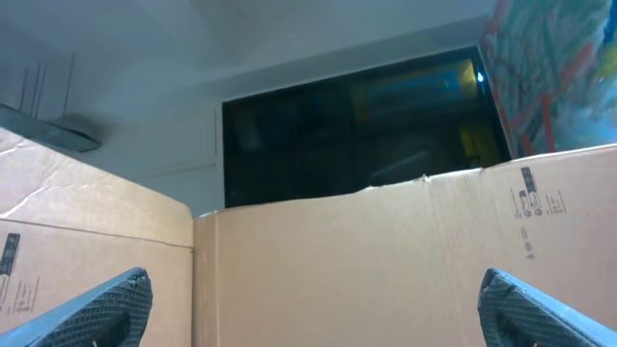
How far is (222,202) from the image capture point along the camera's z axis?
304.9cm

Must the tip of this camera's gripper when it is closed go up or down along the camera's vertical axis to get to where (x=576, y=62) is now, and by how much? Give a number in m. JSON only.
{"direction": "up", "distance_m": 0.587}

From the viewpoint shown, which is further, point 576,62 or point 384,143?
point 384,143

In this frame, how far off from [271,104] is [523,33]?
7.018 feet

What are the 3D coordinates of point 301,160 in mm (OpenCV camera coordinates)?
(-79, -134, 2965)

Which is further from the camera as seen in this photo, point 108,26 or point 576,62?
point 108,26

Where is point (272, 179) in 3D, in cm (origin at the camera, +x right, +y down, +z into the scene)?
(-35.5, 4.9, 298.9)

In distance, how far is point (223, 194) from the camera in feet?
10.072

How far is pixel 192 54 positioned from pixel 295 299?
8.433 feet

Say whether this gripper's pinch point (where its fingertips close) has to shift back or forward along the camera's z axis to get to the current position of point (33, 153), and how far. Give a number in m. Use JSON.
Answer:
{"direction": "forward", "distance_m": 0.470}

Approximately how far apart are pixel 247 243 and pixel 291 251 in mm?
148

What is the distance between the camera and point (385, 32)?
8.571ft

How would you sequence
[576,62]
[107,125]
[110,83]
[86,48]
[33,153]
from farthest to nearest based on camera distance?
1. [107,125]
2. [110,83]
3. [86,48]
4. [576,62]
5. [33,153]

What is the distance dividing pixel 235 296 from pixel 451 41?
2771mm

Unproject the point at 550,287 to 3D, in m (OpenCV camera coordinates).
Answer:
(0.563, 0.264, 0.723)

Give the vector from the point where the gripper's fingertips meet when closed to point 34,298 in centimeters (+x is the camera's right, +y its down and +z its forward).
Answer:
(-47.2, 17.9, 43.7)

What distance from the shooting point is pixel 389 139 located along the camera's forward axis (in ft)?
9.229

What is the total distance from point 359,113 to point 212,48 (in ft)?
4.682

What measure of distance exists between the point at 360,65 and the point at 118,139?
2781 millimetres

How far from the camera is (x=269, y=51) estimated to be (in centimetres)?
277.9

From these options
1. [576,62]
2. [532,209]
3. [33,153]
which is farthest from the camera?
[576,62]

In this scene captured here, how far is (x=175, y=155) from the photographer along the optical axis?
3.306 m

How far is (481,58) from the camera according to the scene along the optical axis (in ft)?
8.913

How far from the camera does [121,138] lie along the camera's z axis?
11.541 ft

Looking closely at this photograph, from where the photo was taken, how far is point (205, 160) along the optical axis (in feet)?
10.520

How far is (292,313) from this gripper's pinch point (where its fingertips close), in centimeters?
86.5

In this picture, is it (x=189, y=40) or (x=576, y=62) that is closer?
(x=576, y=62)
